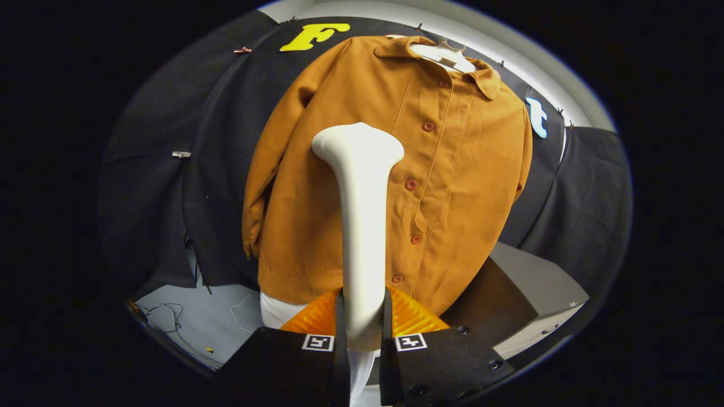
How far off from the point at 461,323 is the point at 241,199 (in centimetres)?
84.8

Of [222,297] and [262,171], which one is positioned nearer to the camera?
[262,171]

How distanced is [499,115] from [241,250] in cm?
107.2

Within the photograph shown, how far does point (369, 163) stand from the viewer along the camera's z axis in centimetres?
13.8

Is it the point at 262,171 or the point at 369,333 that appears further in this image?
the point at 262,171

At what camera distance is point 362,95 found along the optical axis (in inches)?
8.36

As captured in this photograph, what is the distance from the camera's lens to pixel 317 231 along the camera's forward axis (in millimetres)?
249

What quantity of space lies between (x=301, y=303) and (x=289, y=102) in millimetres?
370

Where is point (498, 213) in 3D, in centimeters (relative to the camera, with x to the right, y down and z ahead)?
(20.7, 0.4, 23.8)

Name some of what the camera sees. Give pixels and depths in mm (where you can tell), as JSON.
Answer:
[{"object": "brown button-up jacket", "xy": [452, 169], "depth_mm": 231}, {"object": "white garment steamer", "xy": [362, 215], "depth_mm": 126}, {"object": "white hanger", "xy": [443, 55]}]

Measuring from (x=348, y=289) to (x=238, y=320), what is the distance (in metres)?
1.422

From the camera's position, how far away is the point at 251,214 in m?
0.276

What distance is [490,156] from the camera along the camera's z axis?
0.736 ft

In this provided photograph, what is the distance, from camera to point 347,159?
0.138 m

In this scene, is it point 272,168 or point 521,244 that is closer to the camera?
point 272,168

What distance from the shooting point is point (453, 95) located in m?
0.204

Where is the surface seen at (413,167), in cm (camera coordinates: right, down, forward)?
(6.2, -6.6, 23.4)

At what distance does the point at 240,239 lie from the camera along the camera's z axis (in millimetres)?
717
